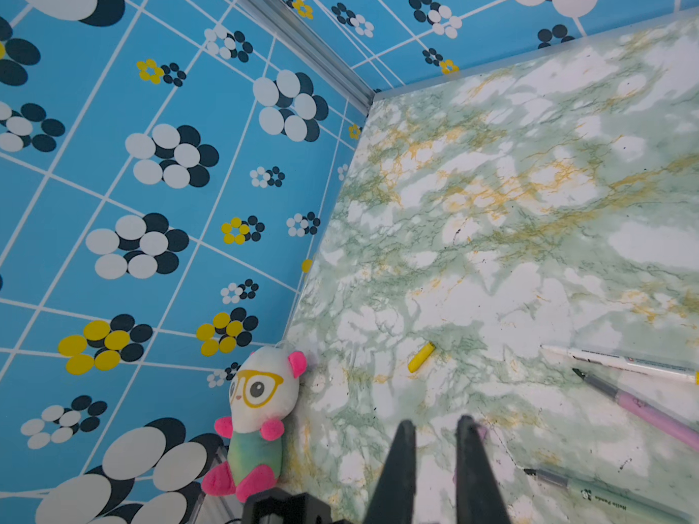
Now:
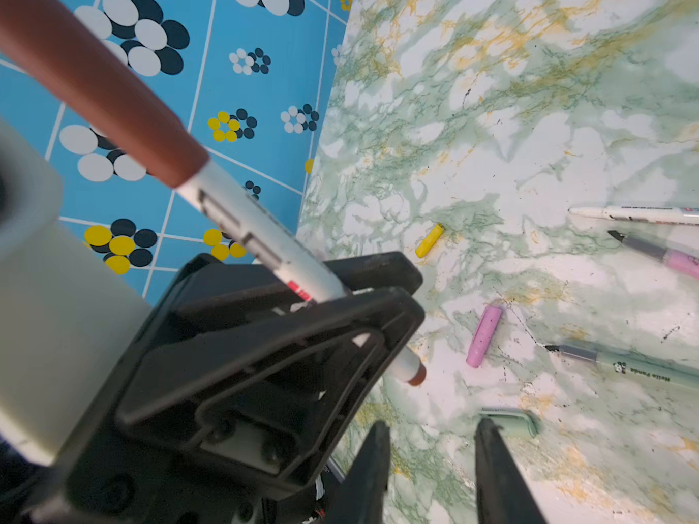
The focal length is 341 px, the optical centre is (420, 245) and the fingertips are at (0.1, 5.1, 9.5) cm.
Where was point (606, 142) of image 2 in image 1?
[568, 293]
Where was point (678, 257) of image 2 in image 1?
[626, 398]
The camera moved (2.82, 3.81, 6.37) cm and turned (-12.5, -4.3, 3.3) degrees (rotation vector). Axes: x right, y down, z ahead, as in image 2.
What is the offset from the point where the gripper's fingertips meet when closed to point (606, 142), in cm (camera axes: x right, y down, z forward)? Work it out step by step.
Match in image 1: (568, 293)
Lens distortion: small, but non-square pixels can throw off triangulation
Estimated depth ≈ 27.0 cm
Right of the camera ≈ 14.6 cm
Down from the camera ≈ -7.6 cm
Offset = (right, down, depth) − fingertips = (14.6, -7.6, 27.0) − (0.1, 5.1, 9.5) = (14.5, -12.7, 17.5) cm
Is that point where the fingertips would close? no
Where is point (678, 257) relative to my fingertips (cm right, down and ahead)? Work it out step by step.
Match in image 1: (626, 398)
Lens distortion: small, but non-square pixels can throw off triangulation
Estimated depth ≈ 22.2 cm
Right of the camera = (x − centre x) × depth ÷ focal length = (678 − 420) × 22.2 ÷ 341 = 16.8 cm
Down from the camera = (y − centre y) × depth ÷ focal length = (257 − 245) × 22.2 ÷ 341 = 0.8 cm
Offset = (right, down, depth) − fingertips = (16.8, 0.8, 22.2) − (0.1, 5.1, 9.5) = (16.7, -4.3, 12.7) cm
Is that point where the fingertips would close? no
